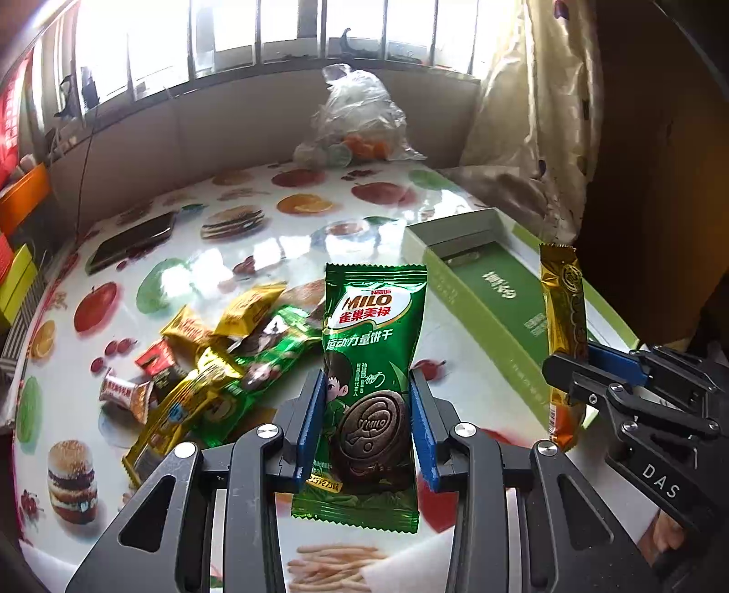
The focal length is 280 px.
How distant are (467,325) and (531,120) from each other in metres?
0.62

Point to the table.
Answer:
[192, 256]

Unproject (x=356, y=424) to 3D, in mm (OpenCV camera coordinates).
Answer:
(-2, 48, 107)

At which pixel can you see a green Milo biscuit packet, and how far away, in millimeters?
(372, 365), 118 millimeters

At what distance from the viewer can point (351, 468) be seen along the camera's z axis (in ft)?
0.33

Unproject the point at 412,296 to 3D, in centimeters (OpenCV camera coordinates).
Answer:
(2.4, -0.5, 13.3)

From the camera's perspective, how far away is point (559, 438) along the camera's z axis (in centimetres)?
13.2

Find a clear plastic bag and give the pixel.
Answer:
(360, 119)

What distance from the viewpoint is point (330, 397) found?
11.4cm

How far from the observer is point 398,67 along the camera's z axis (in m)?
0.48

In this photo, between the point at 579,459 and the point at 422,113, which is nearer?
the point at 579,459

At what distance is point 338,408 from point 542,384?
0.496 feet

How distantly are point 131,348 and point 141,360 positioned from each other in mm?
37

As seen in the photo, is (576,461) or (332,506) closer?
(332,506)

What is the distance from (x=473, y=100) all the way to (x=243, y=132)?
2.030ft

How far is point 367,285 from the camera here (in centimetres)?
14.0

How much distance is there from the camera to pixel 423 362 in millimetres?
212

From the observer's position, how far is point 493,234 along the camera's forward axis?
1.095 feet

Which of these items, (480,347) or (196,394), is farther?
(480,347)

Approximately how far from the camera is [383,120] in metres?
0.41

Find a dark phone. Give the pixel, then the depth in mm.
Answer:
(132, 242), 308 mm
